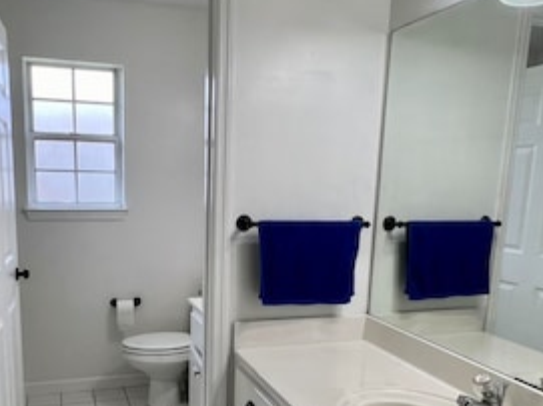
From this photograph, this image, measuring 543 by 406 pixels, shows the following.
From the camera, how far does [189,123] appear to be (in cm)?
329

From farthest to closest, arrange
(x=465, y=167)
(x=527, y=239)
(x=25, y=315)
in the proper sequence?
(x=25, y=315), (x=465, y=167), (x=527, y=239)

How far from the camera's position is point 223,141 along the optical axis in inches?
66.8

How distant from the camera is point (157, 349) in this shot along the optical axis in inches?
108

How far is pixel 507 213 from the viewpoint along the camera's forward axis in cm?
154

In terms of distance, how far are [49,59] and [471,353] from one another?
2.70m

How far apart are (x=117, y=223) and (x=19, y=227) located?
0.59 metres

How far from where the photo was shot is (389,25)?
192 centimetres

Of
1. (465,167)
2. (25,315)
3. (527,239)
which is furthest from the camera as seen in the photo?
(25,315)

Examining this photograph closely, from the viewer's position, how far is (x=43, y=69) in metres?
3.02

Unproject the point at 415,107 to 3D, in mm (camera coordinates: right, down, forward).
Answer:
(474, -307, 1881)

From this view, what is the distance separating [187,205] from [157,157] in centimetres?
36

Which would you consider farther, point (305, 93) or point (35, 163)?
point (35, 163)

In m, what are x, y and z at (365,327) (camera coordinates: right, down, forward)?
(0.34, 0.48, 1.90)

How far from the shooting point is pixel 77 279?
3.02 metres

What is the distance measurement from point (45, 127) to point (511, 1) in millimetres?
2520

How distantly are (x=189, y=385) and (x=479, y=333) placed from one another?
1722mm

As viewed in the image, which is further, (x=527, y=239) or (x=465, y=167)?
(x=465, y=167)

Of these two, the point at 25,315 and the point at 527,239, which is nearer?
the point at 527,239

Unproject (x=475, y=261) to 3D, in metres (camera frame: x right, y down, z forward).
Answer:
(0.61, 0.20, 1.64)

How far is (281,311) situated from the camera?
181cm

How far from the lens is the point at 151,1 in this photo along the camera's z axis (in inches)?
123

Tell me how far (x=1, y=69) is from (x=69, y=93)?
1.12 meters
